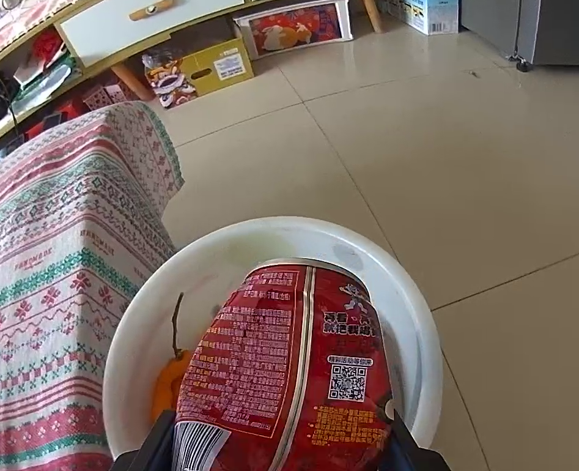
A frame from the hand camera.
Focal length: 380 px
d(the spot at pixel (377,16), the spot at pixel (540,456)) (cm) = 120.7
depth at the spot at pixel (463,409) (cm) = 40.5
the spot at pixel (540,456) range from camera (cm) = 34.0
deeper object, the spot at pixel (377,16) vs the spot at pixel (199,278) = spot at pixel (377,16)
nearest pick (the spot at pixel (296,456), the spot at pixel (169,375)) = spot at pixel (296,456)
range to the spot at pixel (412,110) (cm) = 79.3
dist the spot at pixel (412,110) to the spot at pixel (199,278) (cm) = 72.1
